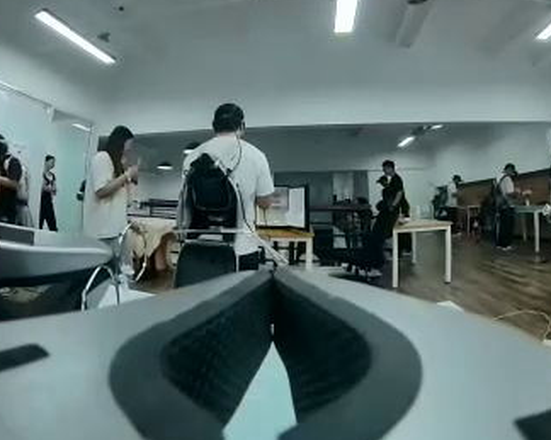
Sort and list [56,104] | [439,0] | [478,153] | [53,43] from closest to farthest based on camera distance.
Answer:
[439,0]
[53,43]
[56,104]
[478,153]

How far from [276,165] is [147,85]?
322.7 cm

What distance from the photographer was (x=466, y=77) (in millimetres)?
3103

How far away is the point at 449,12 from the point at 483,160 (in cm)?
338.6

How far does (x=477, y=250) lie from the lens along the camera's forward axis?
4152mm

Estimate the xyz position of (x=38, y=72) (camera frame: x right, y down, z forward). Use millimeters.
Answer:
(-3875, -2090, 2755)

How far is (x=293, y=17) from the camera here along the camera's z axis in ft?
9.792

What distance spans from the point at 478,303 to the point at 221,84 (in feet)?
14.638

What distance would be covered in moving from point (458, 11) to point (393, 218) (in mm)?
3047

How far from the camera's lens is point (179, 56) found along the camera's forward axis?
376.2 centimetres

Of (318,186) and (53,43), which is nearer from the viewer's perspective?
(53,43)

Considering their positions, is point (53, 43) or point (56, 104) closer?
point (53, 43)

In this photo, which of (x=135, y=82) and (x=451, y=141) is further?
(x=451, y=141)

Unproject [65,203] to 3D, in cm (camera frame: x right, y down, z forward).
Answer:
(-368.8, -9.5, 384.9)

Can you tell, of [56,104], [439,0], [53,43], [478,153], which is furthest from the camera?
[478,153]

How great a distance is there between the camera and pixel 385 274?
11.391 ft

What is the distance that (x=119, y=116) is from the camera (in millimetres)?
4046

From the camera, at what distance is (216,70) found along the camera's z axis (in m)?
3.701

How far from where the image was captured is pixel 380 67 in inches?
130.54

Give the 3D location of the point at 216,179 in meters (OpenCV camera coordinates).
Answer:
(-0.283, -0.189, 1.211)

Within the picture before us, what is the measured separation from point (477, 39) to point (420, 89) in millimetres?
1422

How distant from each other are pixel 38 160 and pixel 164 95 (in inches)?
95.58

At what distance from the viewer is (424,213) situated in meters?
5.449
